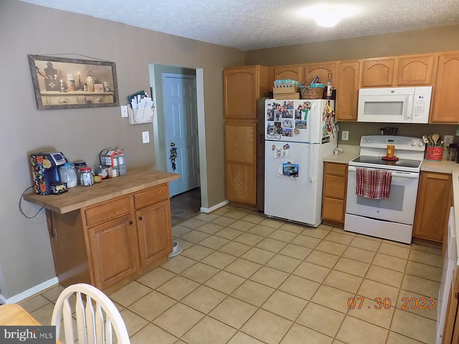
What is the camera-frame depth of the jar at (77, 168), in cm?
287.8
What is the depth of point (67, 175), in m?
2.74
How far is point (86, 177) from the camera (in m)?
2.79
